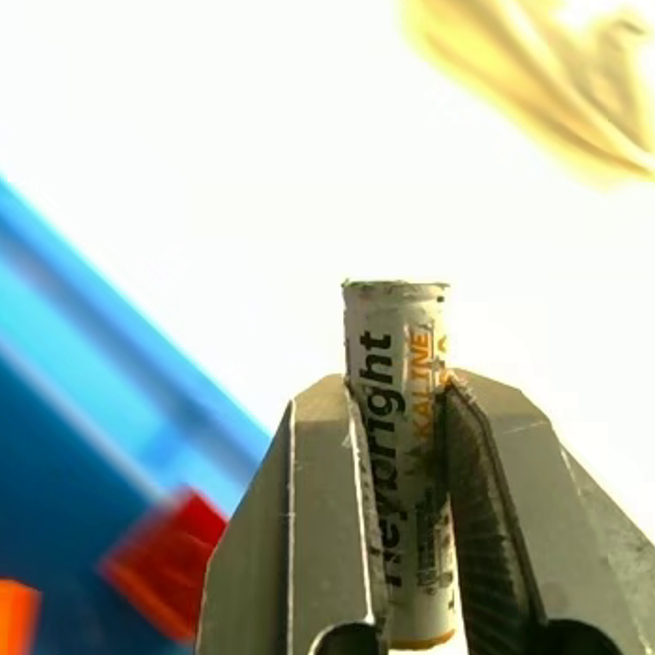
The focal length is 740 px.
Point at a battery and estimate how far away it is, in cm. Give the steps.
Pixel: (396, 370)
Endpoints: (395, 283), (404, 648)
Apparent size = √((404 − 395)² + (648 − 283)²) = 365 px
Real size ≈ 4.7 cm
Depth = focal length × real size ÷ apparent size = 740 × 4.7 ÷ 365 = 9.5 cm
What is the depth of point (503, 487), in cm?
6.9
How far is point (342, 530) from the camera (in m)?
0.06
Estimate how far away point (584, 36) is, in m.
0.37
